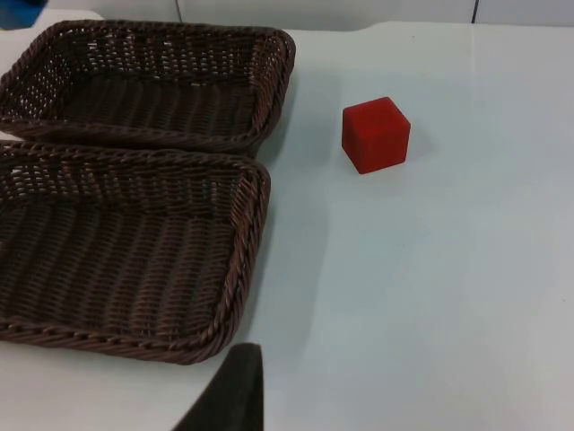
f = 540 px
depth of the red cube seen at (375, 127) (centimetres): 51.2
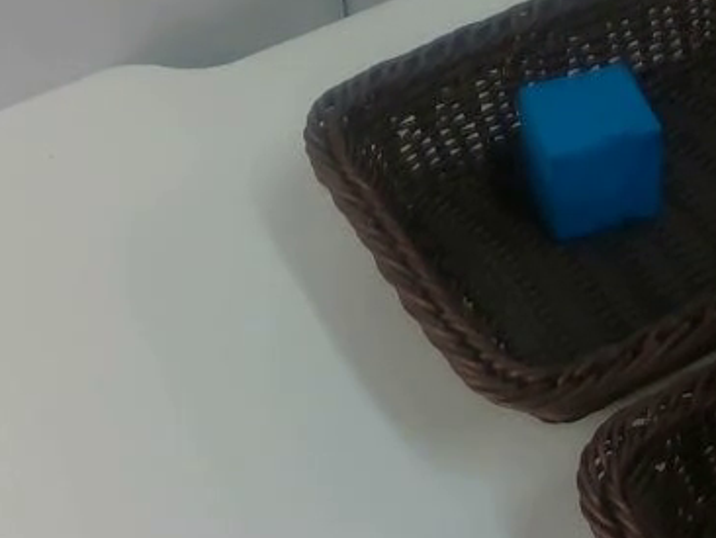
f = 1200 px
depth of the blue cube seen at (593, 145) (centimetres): 50.2
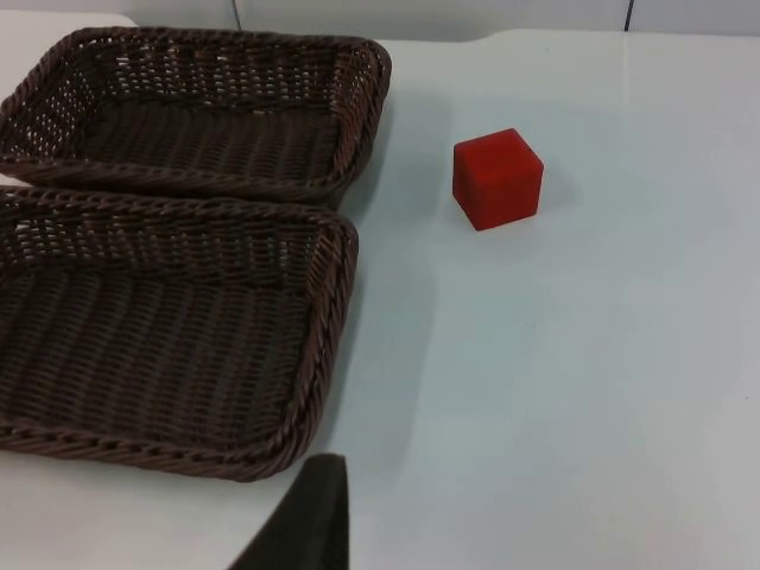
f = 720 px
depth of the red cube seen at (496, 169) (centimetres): 51.3
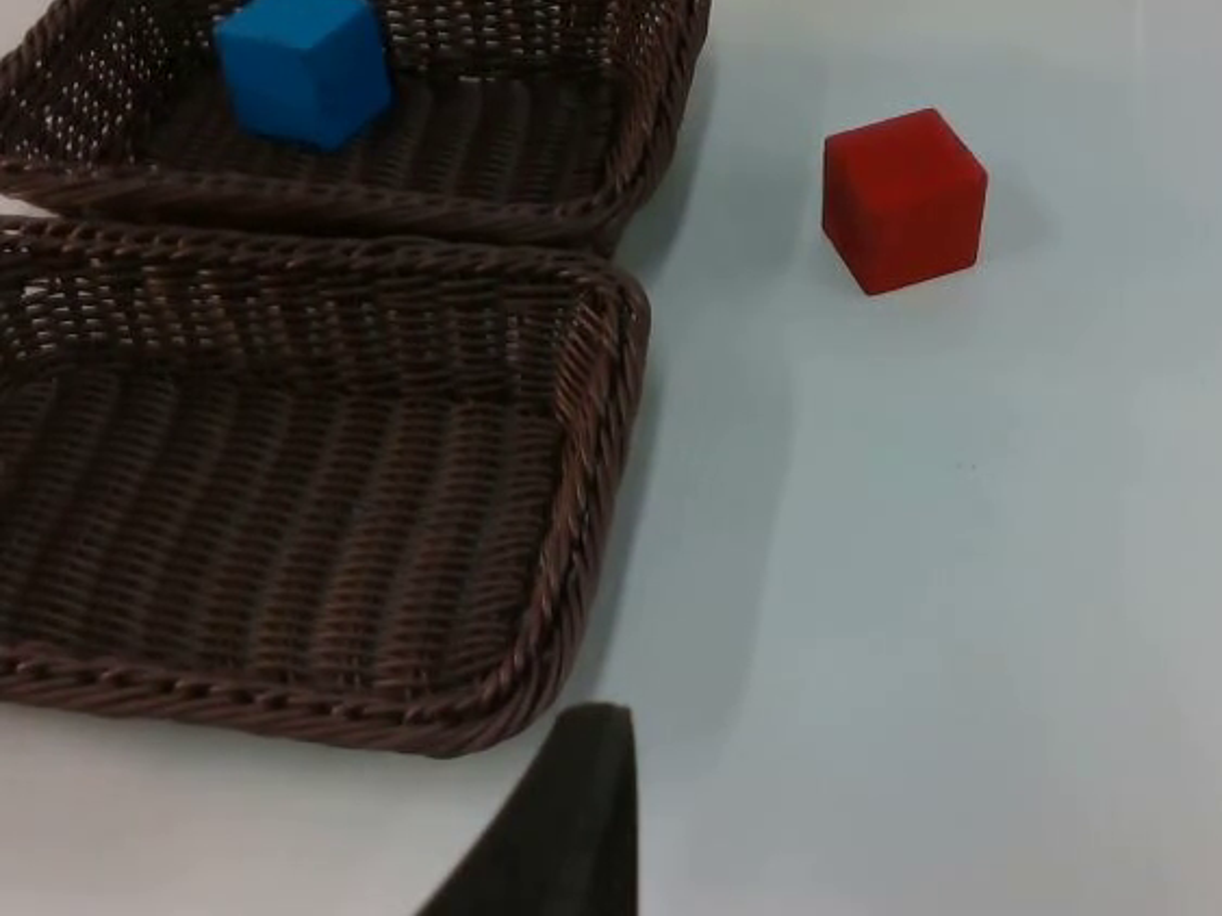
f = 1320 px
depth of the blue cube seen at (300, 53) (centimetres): 55.7
